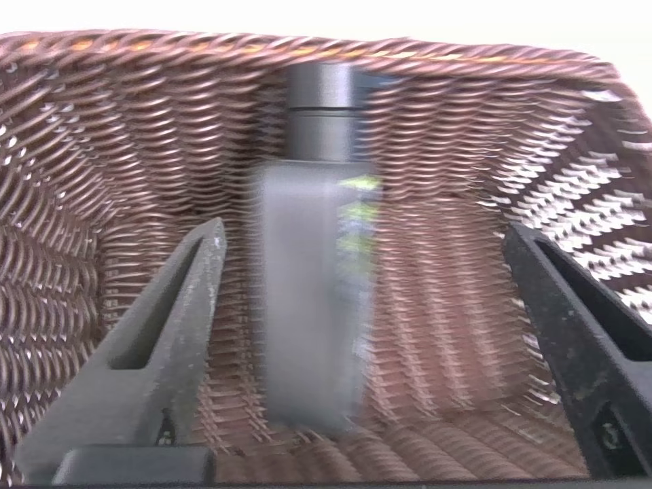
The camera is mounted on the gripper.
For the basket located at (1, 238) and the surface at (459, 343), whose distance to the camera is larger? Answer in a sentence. Of the basket located at (1, 238) and the surface at (459, 343), the one with the larger depth is the surface at (459, 343).
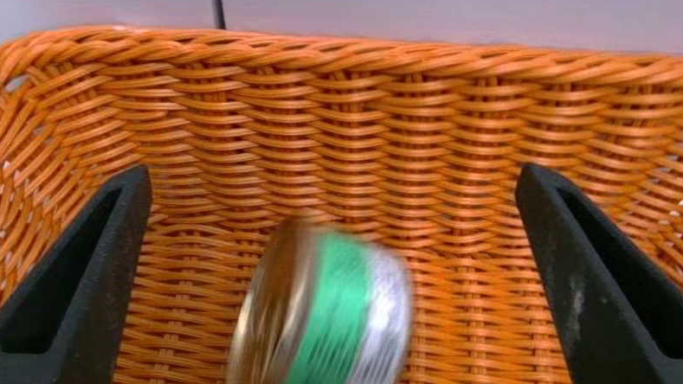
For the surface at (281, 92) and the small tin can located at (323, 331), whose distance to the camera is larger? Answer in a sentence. Of the surface at (281, 92) and the small tin can located at (323, 331), the one with the larger depth is the surface at (281, 92).
